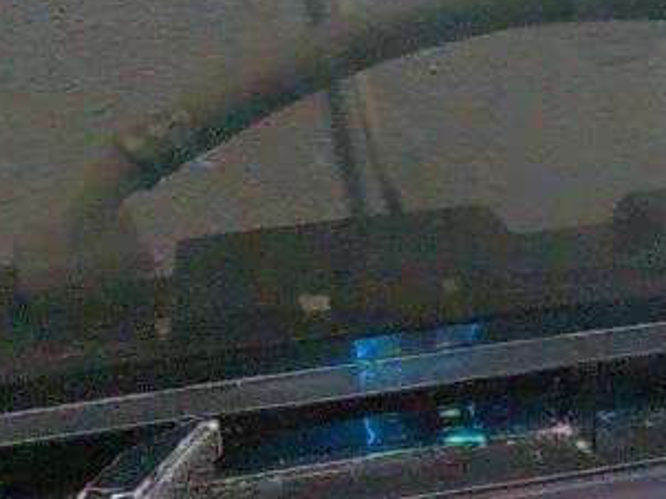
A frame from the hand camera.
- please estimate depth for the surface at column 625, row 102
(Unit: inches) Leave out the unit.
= 8.0
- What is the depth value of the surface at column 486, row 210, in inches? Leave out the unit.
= 8.3
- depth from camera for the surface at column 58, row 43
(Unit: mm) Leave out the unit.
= 186
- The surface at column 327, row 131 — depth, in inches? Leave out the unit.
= 7.8
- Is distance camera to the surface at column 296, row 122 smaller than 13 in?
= yes
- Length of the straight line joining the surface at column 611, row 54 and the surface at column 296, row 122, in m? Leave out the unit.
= 0.071
